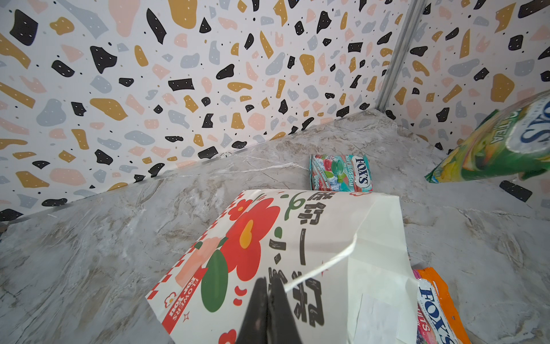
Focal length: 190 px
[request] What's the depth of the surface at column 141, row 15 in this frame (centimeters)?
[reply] about 35.6 cm
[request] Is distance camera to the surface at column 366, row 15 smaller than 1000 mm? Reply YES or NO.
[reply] YES
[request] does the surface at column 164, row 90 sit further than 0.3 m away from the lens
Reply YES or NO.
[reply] YES
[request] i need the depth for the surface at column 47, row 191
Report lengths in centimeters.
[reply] about 47.2 cm
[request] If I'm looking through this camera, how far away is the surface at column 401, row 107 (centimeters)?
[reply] about 69.2 cm
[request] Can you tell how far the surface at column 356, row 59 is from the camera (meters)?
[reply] about 0.596 m
